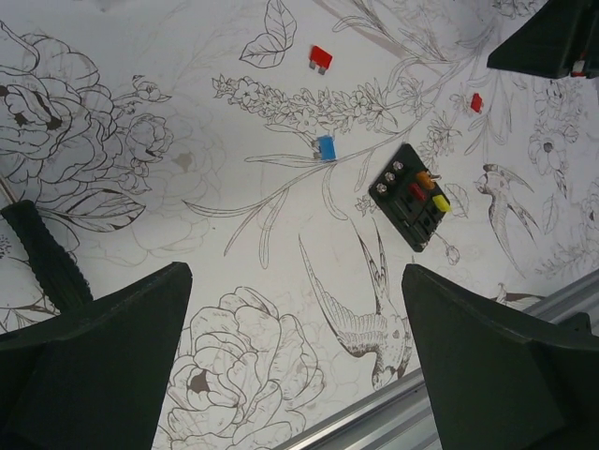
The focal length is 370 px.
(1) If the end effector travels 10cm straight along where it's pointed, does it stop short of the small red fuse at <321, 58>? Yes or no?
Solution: yes
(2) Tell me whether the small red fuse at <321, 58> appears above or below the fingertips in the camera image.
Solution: above
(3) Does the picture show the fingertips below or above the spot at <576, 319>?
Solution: above
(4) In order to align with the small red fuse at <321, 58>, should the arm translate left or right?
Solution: right
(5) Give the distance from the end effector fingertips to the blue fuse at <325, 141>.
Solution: approximately 18.4cm
